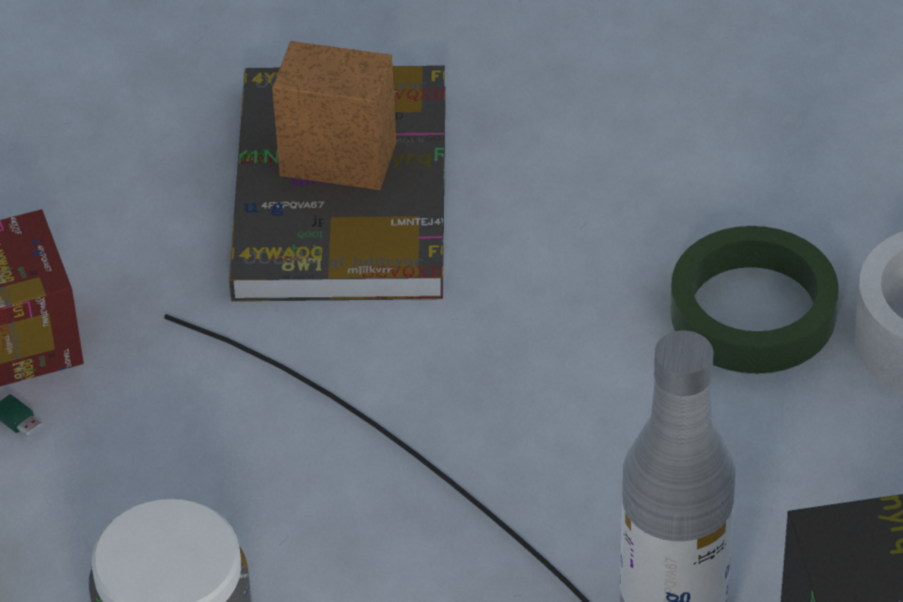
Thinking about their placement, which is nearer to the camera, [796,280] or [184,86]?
[796,280]

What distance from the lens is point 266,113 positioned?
213.0cm

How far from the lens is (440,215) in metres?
2.062

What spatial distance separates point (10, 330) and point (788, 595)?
20.99 inches

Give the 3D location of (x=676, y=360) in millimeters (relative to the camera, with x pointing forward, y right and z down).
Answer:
(1690, 115, 30)

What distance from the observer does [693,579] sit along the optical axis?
1.783 metres

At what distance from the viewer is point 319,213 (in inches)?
81.33

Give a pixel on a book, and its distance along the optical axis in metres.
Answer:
[340,221], 2.061 metres

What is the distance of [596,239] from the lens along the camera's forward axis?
207.3cm

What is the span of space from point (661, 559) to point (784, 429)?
218 millimetres

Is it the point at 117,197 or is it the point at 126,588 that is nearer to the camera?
the point at 126,588

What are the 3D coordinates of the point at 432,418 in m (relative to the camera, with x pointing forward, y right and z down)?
(1.974, -0.011, 0.070)

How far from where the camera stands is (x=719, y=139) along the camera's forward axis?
2.132 m

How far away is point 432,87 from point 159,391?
0.294 meters

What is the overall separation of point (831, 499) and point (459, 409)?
0.228 metres

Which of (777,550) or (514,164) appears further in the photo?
(514,164)

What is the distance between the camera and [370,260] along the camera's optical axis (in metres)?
2.037

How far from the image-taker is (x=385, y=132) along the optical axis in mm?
2066
